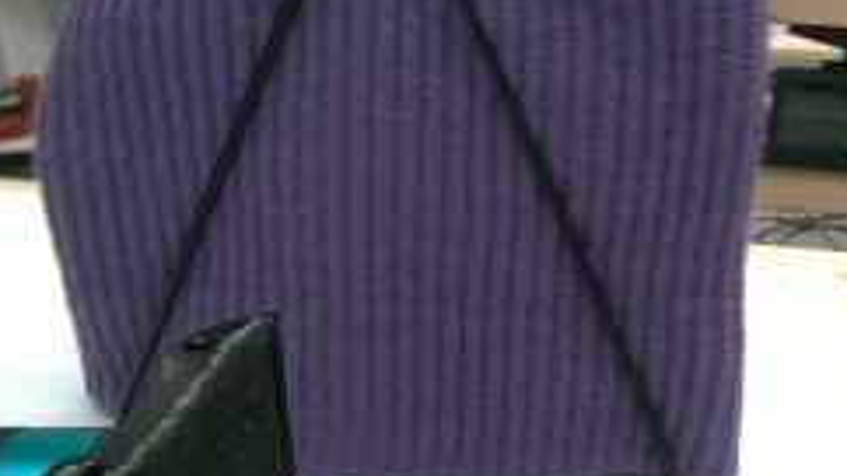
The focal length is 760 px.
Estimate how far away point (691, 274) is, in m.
0.210
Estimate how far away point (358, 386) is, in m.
0.229
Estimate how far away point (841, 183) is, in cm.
257.1
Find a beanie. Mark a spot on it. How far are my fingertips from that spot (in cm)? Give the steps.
Where the fingertips would meet: at (571, 368), depth ≈ 11.2 cm
Beanie: at (407, 183), depth ≈ 20.7 cm
Forward = object depth − fingertip depth = 20.7 − 11.2 = 9.5 cm
Right of the fingertips ≈ -3.7 cm
Down from the fingertips ≈ -4.5 cm
Straight-line distance = √(forward² + right² + down²) = √(9.5² + (-3.7)² + (-4.5)²) = 11.1 cm
